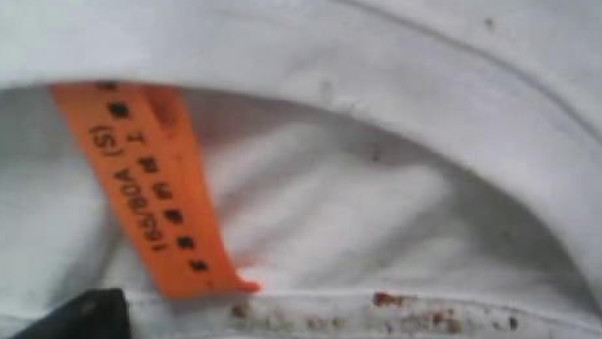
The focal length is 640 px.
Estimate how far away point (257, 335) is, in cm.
12.0
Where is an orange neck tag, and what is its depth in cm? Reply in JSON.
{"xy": [153, 188], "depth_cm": 10.4}
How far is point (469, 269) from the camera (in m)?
0.12
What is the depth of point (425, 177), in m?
0.11
